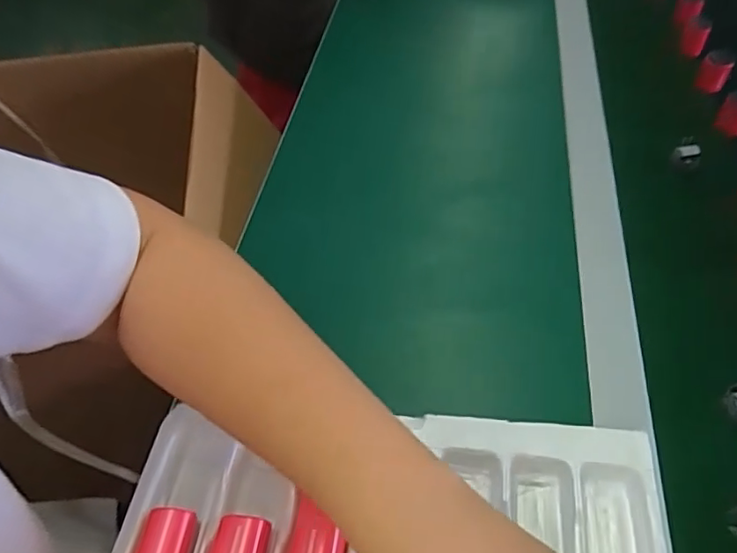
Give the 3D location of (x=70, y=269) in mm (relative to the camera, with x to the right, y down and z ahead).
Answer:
(-136, -5, 275)

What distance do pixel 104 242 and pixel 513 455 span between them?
0.268m

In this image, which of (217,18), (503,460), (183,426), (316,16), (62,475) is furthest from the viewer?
(217,18)

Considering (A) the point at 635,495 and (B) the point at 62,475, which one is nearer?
(A) the point at 635,495

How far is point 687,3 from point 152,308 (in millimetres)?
729

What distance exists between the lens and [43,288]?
27.1cm

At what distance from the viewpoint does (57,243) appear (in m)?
0.269

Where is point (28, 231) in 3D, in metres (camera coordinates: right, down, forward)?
(-0.147, -0.021, 0.261)

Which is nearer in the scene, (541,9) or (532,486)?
(532,486)

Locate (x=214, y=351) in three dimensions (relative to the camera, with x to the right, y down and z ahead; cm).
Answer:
(-8.1, 3.9, 31.5)

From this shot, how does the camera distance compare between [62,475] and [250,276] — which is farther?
[62,475]

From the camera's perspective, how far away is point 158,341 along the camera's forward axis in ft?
1.049

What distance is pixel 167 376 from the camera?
32.3cm

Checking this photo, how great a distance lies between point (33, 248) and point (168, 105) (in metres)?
0.491

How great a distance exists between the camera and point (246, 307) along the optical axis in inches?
12.65

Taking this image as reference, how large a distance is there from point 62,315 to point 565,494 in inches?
12.16

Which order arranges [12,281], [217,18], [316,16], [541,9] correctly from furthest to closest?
[217,18] > [316,16] > [541,9] > [12,281]

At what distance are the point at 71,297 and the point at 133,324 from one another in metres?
0.045

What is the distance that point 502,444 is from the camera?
0.362 metres

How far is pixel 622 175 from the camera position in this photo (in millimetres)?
594

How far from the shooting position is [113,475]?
46.2 cm

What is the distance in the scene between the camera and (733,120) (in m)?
0.533

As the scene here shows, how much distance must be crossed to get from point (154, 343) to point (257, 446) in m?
0.081
